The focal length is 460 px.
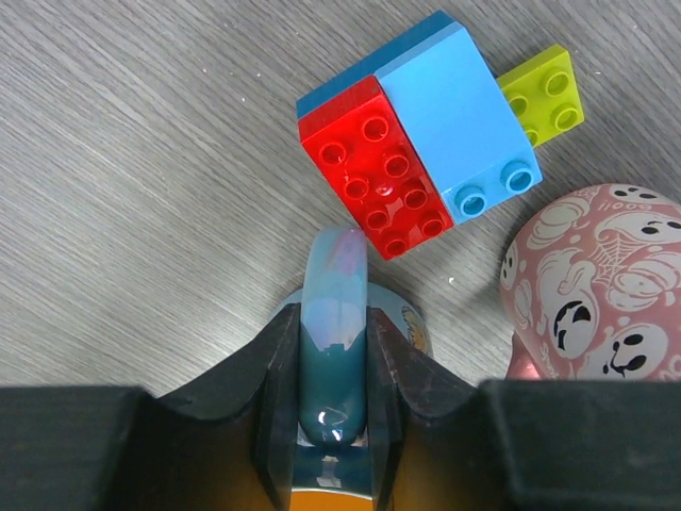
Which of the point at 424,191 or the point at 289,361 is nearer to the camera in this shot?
the point at 289,361

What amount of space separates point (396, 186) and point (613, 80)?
4.03 inches

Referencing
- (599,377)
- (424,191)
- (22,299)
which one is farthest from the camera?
(22,299)

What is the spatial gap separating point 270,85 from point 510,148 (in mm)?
99

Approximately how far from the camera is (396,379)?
84mm

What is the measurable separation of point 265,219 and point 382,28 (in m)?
0.095

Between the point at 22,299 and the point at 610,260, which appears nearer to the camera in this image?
the point at 610,260

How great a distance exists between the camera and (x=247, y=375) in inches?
3.37

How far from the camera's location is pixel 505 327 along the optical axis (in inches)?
9.35

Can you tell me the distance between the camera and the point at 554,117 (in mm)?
170

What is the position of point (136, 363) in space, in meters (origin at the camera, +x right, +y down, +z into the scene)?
(-0.112, 0.059, 0.251)

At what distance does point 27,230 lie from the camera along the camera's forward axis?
216mm

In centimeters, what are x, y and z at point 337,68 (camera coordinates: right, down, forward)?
(-0.1, -7.5, 18.4)

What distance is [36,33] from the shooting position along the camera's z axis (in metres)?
0.179

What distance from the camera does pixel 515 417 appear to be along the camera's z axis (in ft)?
0.111

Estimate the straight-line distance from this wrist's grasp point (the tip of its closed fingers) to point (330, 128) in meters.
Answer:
0.061

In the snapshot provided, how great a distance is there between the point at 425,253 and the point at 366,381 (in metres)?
0.107

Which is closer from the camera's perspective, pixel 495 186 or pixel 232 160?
pixel 495 186

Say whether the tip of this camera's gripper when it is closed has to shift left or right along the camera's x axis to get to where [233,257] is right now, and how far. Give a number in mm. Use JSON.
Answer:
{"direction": "left", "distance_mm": 48}

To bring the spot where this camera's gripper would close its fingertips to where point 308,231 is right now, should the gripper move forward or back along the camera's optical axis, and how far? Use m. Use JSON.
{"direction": "forward", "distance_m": 0.066}

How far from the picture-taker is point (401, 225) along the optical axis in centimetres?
17.4

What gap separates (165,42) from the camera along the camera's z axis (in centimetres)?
18.0

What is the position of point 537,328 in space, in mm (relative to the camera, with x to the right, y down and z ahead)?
(74, 27, 171)

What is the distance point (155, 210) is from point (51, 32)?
0.080 m

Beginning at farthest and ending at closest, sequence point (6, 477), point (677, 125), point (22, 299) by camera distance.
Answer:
point (22, 299) > point (677, 125) > point (6, 477)

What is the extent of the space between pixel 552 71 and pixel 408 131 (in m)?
0.059

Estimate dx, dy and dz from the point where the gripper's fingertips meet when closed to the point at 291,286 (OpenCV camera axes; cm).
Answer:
(-2.1, -0.3, 7.9)
